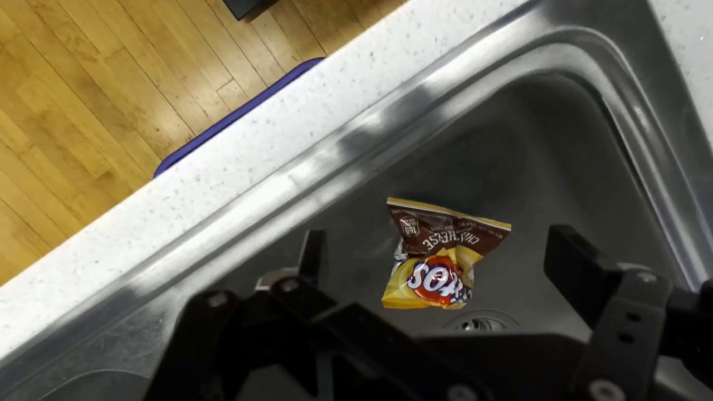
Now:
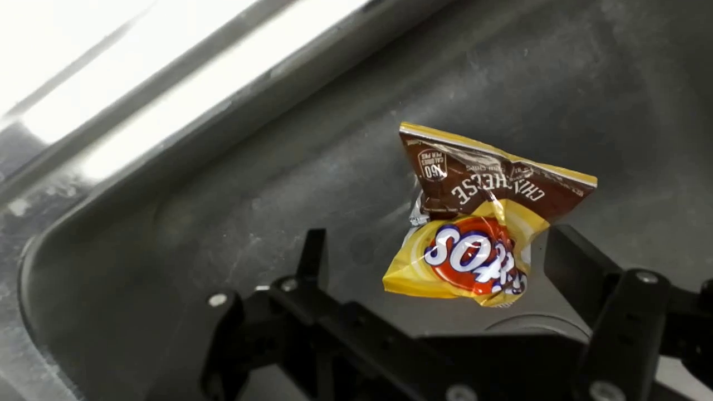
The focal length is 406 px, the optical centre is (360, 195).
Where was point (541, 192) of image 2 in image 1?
[477, 239]
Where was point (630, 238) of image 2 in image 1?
[536, 257]
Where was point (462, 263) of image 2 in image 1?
[431, 285]
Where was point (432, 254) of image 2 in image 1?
[412, 281]
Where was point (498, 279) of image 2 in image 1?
[453, 294]
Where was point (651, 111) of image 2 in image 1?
[542, 179]
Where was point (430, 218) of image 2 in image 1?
[408, 256]
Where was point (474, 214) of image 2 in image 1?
[437, 254]
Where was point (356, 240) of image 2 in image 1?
[358, 271]
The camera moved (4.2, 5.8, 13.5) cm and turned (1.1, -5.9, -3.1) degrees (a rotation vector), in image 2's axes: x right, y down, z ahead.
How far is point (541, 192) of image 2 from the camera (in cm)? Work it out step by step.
Match in image 1: (477, 239)
Lens distortion: small
Without the rotation = (477, 239) rotated by (-1.1, 5.9, 3.1) degrees = (521, 256)
Shift in y = 256 − 192 = 64 px
Pixels from centre = 256 − 195 = 61 px
Depth = (focal length × move down − pixels from centre × move ahead) / shift = (406 × 5.8 − 61 × 13.5) / 64 = (2354.8 − 823.5) / 64 = 1531.3 / 64 = 23.9 cm
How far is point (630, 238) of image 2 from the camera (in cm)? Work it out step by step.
Match in image 1: (536, 257)
Lens distortion: small
Without the rotation = (536, 257) rotated by (-1.1, 5.9, 3.1) degrees = (585, 280)
Shift in x = 585 − 630 = -45 px
Pixels from centre = 585 − 360 = 225 px
Depth = (focal length × move right − pixels from centre × move ahead) / shift = (406 × 4.2 − 225 × 13.5) / (-45) = (1705.2 − 3037.5) / (-45) = -1332.3 / (-45) = 29.6 cm
